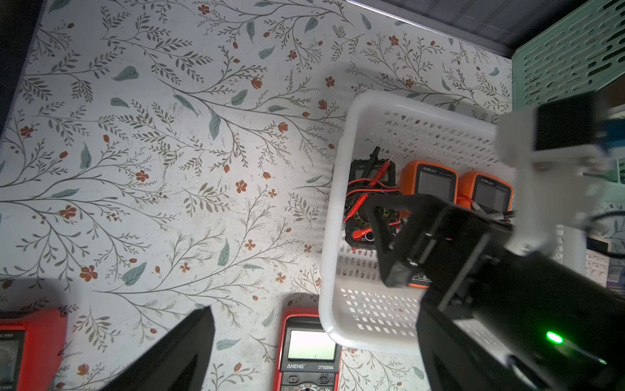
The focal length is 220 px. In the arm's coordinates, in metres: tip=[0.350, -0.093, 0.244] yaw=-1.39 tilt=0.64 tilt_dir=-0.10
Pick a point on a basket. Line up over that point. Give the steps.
Basket: at (342, 152)
Spot straight below the gripper: (280, 256)
Error right in the picture: about 0.059 m
Error up in the picture: about 0.113 m
Picture right, in the arm's axes = (cos(yaw), sin(yaw)) = (cos(-1.39), sin(-1.39)) = (0.180, -0.984)
Picture up, in the arm's axes = (-sin(yaw), cos(yaw)) = (0.984, 0.180)
Move = error right * picture right + error up * picture up = 0.059 * (0.180, -0.984) + 0.113 * (0.984, 0.180) = (0.122, -0.038) m
Target = tip + move = (0.350, -0.093) + (0.122, -0.038) = (0.472, -0.131) m
Length of the move = sqrt(0.122^2 + (-0.038)^2) = 0.128 m
Already lined up (within 0.02 m)? 0.128 >= 0.02, so no
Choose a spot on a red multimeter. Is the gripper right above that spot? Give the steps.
Red multimeter: at (309, 351)
Spot straight below the gripper: (280, 256)
Error right in the picture: about 0.038 m
Error up in the picture: about -0.113 m
Picture right, in the arm's axes = (cos(yaw), sin(yaw)) = (cos(-1.39), sin(-1.39)) = (0.180, -0.984)
Picture up, in the arm's axes = (-sin(yaw), cos(yaw)) = (0.984, 0.180)
Move = error right * picture right + error up * picture up = 0.038 * (0.180, -0.984) + (-0.113) * (0.984, 0.180) = (-0.104, -0.058) m
Target = tip + move = (0.350, -0.093) + (-0.104, -0.058) = (0.246, -0.151) m
Length of the move = sqrt((-0.104)^2 + (-0.058)^2) = 0.119 m
Lined up (within 0.02 m)? 0.119 >= 0.02, so no
